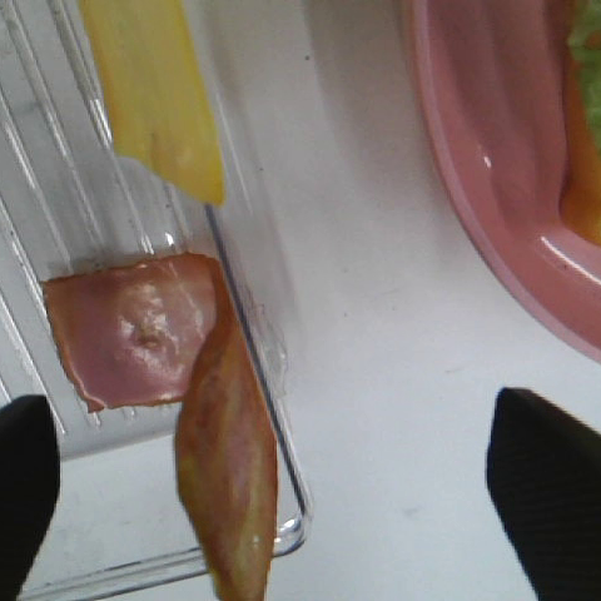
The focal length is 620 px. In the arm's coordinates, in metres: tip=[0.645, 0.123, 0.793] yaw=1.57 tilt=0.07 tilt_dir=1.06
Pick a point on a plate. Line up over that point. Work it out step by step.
Plate: pixel (487, 55)
Going straight down, the gripper lands at: (256, 300)
Error right in the image ≈ 0.055 m
Error up in the image ≈ 0.067 m
Image right, in the arm's axes = (cos(yaw), sin(yaw)) = (cos(1.57), sin(1.57)) = (0.001, 1.000)
Image up, in the arm's axes = (-sin(yaw), cos(yaw)) = (-1.000, 0.001)
Move = error right × image right + error up × image up = 0.055 × (0.001, 1.000) + 0.067 × (-1.000, 0.001) = (-0.067, 0.055) m
New position = tip + move = (0.645, 0.123) + (-0.067, 0.055) = (0.578, 0.178) m
Distance to move = √((-0.067)² + 0.055²) = 0.087 m
Lined up before the move (within 0.02 m)? 0.087 ≥ 0.02, so no
